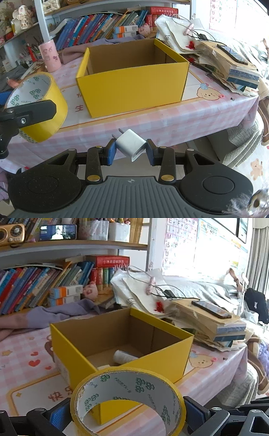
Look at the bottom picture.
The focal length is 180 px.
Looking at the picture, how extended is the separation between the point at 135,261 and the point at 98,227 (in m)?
0.490

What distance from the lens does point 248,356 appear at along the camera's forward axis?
1.118 meters

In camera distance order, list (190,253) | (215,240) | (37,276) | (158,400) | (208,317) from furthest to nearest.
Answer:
(215,240) → (190,253) → (37,276) → (208,317) → (158,400)

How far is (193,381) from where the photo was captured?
1.348 ft

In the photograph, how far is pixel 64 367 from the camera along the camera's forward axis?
1.142ft

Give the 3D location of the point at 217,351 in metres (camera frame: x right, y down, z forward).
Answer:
(0.279, 0.074, 0.567)

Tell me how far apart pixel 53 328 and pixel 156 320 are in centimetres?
24.0

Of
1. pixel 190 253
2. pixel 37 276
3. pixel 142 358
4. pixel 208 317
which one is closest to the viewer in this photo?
pixel 142 358

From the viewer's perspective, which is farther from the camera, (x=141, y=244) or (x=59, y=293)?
(x=141, y=244)

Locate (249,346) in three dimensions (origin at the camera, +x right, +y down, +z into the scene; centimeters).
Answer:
(87.2, 11.6, 119.3)

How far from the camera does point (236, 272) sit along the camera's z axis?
2.600m

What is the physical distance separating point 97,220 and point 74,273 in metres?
0.266

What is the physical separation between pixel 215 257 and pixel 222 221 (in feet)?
1.687

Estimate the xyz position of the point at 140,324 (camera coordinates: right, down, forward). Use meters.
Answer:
(0.016, -0.006, 0.494)

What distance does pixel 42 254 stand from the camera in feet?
2.506

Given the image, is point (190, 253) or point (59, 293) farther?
point (190, 253)

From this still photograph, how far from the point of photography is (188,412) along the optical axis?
112 millimetres

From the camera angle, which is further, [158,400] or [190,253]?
[190,253]

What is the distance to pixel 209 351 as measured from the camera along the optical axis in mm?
558

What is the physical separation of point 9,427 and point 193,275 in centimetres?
196.1

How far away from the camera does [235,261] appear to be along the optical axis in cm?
246.6

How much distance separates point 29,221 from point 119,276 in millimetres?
468

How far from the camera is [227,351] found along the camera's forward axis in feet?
1.904
